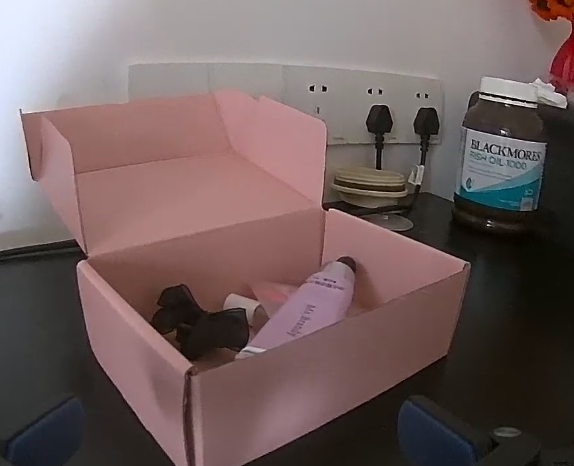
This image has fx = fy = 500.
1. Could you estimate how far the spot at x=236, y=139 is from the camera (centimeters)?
Approximately 40.3 cm.
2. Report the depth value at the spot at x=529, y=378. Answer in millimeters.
Approximately 255 mm.
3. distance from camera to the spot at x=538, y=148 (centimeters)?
Approximately 46.6 cm.
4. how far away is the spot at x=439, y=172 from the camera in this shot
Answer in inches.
Approximately 26.3 in.
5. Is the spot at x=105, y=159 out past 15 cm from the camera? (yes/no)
Yes.
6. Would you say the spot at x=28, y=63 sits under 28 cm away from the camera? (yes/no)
No.
